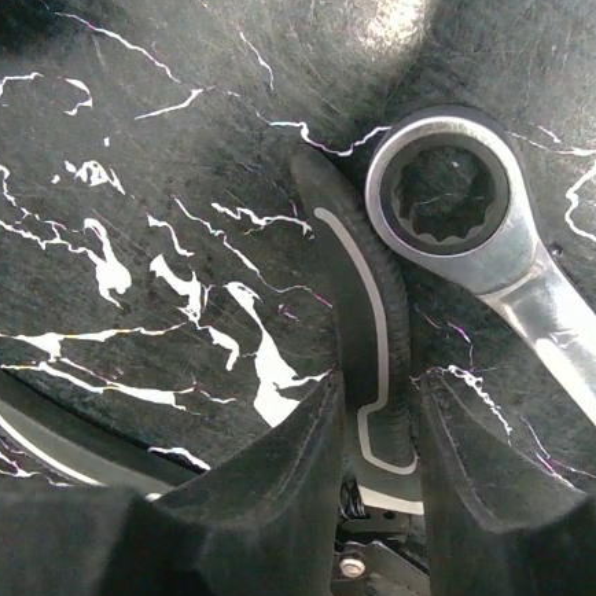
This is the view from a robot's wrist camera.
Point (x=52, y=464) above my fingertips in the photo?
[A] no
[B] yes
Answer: A
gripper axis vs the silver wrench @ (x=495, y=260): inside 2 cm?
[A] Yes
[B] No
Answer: B
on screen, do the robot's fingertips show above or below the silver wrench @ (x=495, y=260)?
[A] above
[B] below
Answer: B
